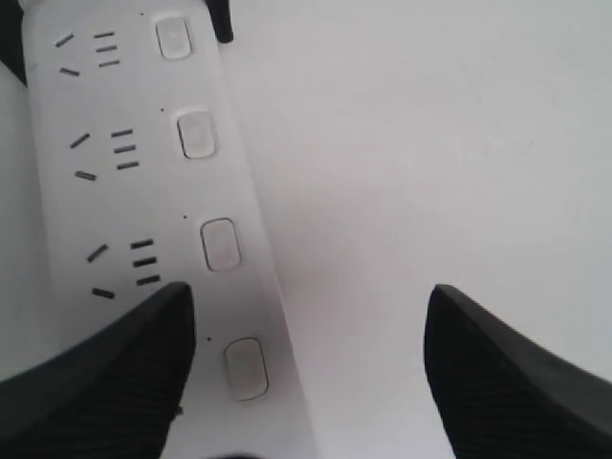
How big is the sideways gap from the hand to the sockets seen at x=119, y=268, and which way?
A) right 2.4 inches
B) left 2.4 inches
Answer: B
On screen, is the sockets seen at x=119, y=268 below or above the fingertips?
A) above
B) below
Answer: A
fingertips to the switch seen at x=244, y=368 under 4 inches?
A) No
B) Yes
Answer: B
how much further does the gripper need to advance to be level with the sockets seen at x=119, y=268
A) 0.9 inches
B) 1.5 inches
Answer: B
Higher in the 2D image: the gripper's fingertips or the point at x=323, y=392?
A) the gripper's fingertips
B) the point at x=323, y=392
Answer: A
